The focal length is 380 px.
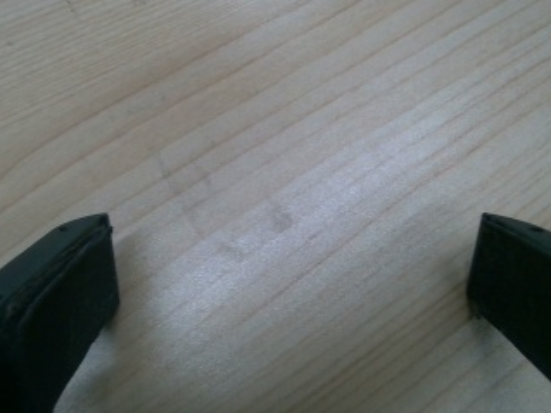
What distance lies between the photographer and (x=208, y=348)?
9.4cm

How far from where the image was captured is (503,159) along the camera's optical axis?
0.380 feet

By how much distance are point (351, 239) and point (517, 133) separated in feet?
0.206

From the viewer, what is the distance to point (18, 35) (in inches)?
4.85

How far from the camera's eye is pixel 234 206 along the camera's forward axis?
0.107 meters

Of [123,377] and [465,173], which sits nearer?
[123,377]

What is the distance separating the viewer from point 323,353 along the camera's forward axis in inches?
3.76

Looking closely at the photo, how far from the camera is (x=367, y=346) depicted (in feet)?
0.318

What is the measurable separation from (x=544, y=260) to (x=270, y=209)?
63 mm

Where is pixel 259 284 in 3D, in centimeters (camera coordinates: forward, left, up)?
(10.0, 0.4, -2.1)

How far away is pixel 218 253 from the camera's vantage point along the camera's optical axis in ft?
0.336

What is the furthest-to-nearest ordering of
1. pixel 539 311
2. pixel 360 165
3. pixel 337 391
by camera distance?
pixel 360 165
pixel 337 391
pixel 539 311

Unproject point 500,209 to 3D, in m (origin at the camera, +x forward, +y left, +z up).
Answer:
(0.111, -0.064, -0.001)

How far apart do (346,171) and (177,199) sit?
5.0 centimetres

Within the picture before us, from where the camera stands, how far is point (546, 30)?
133 mm

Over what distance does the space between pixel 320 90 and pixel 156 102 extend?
0.172 ft

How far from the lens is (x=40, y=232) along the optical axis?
102mm

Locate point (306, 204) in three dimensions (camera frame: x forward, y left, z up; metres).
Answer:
(0.108, -0.009, 0.001)

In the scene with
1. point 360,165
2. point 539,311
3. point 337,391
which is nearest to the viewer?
point 539,311

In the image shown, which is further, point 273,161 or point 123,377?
point 273,161

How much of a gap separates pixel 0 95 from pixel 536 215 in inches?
6.59

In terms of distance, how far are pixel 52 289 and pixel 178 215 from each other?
0.048 m

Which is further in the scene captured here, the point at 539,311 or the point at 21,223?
the point at 21,223
